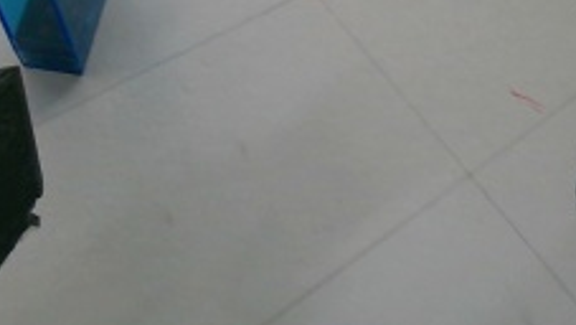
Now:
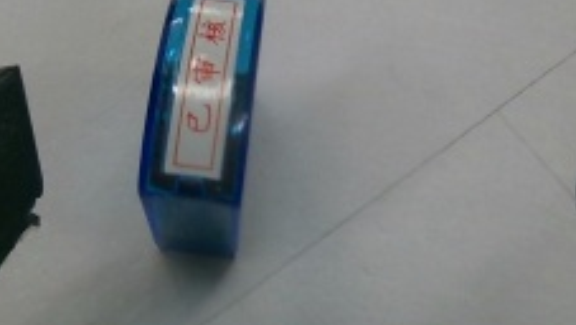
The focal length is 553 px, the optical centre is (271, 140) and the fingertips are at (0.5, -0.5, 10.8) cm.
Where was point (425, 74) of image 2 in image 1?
out of view
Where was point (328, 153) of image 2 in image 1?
[170, 10]
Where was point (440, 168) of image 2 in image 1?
[258, 25]
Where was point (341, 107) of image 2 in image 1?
out of view
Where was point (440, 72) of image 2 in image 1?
out of view
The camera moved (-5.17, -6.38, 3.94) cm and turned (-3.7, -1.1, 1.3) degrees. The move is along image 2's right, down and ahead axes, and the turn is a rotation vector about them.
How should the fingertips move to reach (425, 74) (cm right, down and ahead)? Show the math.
In image 1: out of view, so can't triangulate
Depth by eye ≈ 17.3 cm
Right of the camera = (x − centre x) × depth / focal length = (425 − 271) × 17.3 / 553 = 4.8 cm
Down from the camera = (y − centre y) × depth / focal length = (74 − 140) × 17.3 / 553 = -2.1 cm
From the fingertips = (right, down, depth) − fingertips = (4.8, -2.1, 17.3) − (0.5, -0.5, 10.8) = (4.3, -1.6, 6.5) cm
Between the fingers? no
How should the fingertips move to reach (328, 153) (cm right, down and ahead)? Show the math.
In image 1: (170, 10)
Lens distortion: small
Without the rotation = (170, 10) rotated by (3.7, 1.1, -1.3) degrees = (176, -26)
Shift in y = -26 − 153 = -179 px
Pixels from centre = -26 − 140 = -166 px
Depth = (focal length × move down − pixels from centre × move ahead) / shift = (553 × (-6.38) − (-166) × 3.94) / (-179) = (-3528.14 − (-654.04)) / (-179) = -2874.1 / (-179) = 16.1 cm
Right of the camera = (x − centre x) × depth / focal length = (328 − 271) × 16.1 / 553 = 1.7 cm
Down from the camera = (y − centre y) × depth / focal length = (153 − 140) × 16.1 / 553 = 0.4 cm
From the fingertips = (right, down, depth) − fingertips = (1.7, 0.4, 16.1) − (0.5, -0.5, 10.8) = (1.2, 0.9, 5.3) cm
Between the fingers? no
